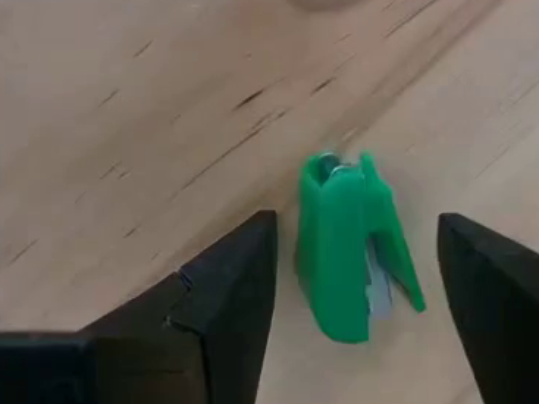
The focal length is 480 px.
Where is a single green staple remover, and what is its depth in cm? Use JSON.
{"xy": [348, 246], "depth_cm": 10.2}
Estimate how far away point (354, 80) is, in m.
0.10
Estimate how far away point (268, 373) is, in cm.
12.2
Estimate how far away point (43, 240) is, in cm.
9.9
